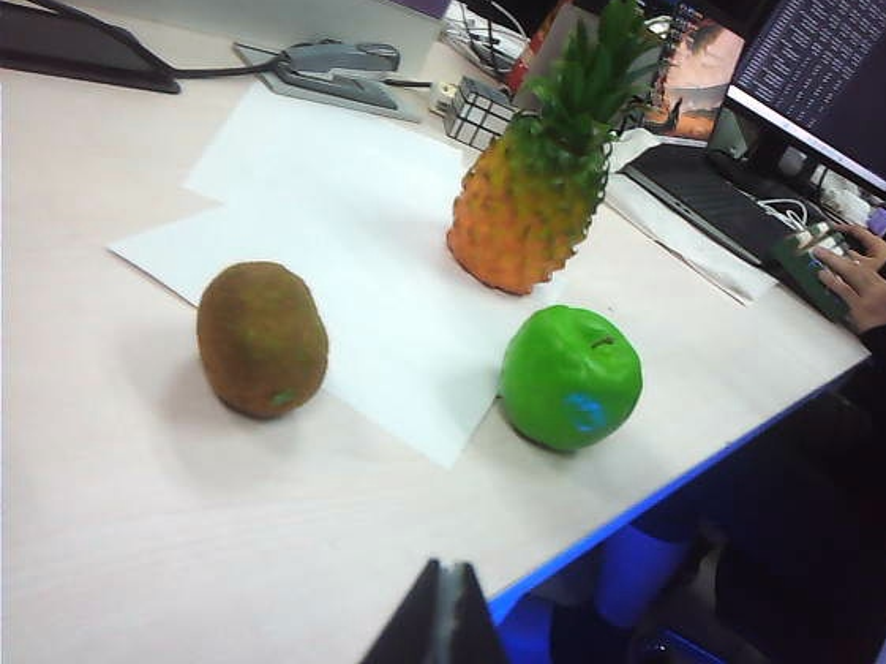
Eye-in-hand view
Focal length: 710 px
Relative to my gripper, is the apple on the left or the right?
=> Right.
